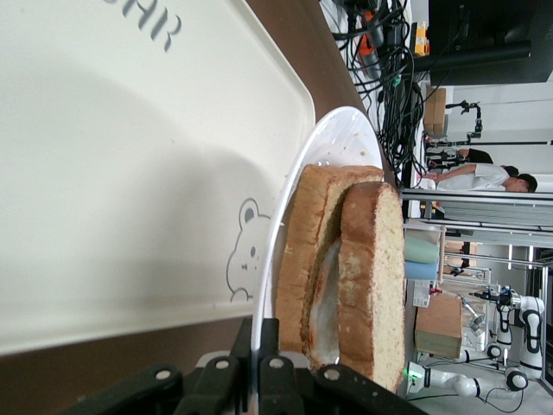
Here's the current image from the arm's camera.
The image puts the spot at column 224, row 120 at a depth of 283 mm.
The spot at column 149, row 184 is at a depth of 217 mm.
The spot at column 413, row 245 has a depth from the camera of 1054 mm.
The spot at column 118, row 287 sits 201 mm from the camera.
